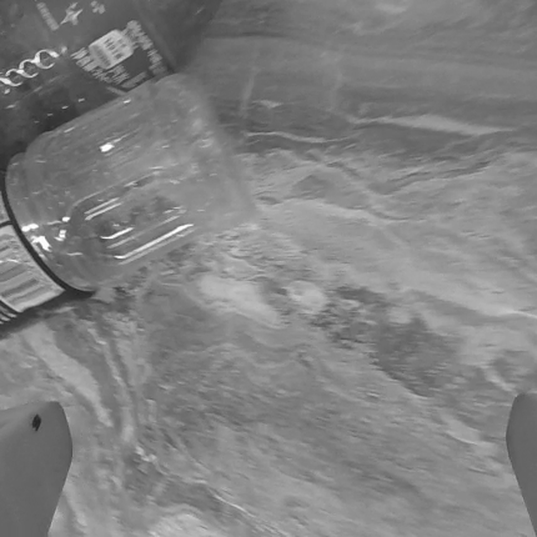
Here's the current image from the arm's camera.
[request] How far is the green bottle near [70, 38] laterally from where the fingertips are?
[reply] Roughly 7.7 cm left.
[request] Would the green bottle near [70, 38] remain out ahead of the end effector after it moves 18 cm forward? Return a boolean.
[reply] False
